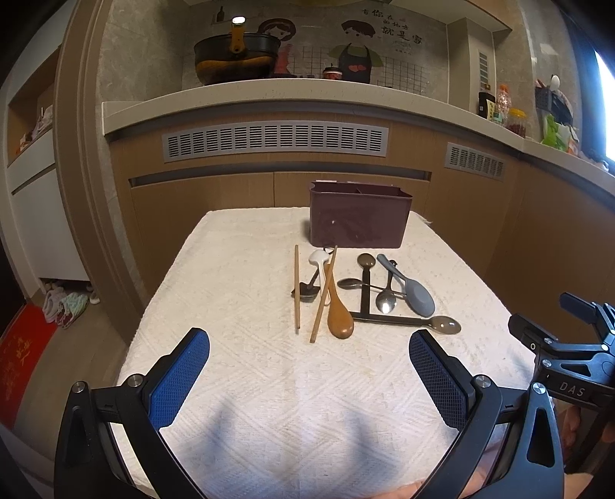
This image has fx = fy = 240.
Prompt: Please tell me the depth of the point at (240, 274) as seen from the camera. (in cm)
Response: 35.5 centimeters

Prompt: the point at (268, 226) or the point at (353, 303) nearer to camera
Response: the point at (353, 303)

Prompt: distance from camera to the point at (127, 280)? (in cm)
Response: 60.4 centimeters

Prompt: At what distance from the camera does the point at (368, 98) appear? (in cm)
Response: 45.4 centimeters

